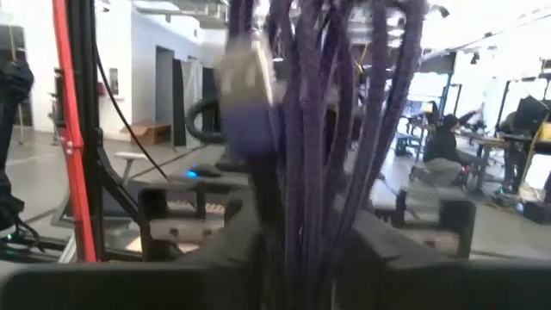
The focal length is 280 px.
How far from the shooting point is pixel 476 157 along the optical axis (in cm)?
399.4

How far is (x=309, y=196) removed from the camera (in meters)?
0.071

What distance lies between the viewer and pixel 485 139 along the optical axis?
3.958 metres

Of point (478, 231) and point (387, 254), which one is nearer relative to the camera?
point (387, 254)

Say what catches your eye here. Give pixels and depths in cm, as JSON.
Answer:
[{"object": "pale connector", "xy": [245, 73], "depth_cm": 6.4}]

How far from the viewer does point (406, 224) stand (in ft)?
0.514

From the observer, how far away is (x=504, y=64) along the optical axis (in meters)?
3.940

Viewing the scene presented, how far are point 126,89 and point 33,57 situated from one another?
1.355 metres

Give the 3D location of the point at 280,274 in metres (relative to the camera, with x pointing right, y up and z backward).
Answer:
(0.002, -0.032, -0.076)

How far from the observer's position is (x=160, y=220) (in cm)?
16.3

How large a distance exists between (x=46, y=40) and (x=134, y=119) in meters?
1.711

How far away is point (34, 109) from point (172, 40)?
254.9 cm

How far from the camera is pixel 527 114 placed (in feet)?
11.519

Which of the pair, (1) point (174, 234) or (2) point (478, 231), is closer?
(1) point (174, 234)

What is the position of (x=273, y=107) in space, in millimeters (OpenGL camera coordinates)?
(0, 12, -66)

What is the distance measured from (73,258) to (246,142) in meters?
0.587

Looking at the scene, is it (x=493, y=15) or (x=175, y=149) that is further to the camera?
(x=175, y=149)

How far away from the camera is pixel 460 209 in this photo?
15.4 centimetres
